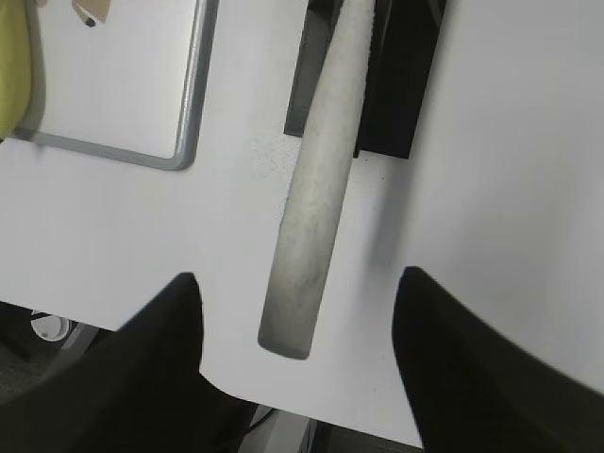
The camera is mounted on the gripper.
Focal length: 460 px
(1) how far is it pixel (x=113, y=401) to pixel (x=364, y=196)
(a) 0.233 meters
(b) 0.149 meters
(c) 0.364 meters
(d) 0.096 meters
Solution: (a) 0.233 meters
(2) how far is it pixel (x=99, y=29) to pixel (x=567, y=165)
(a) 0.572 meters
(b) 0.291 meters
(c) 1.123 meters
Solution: (b) 0.291 meters
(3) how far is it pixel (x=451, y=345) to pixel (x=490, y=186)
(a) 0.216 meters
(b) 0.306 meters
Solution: (a) 0.216 meters
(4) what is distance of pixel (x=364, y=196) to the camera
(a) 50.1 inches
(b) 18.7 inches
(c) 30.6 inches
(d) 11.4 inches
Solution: (d) 11.4 inches
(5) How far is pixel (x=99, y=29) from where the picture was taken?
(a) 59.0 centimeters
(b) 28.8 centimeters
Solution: (b) 28.8 centimeters
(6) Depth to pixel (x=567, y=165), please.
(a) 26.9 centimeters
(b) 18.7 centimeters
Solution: (a) 26.9 centimeters
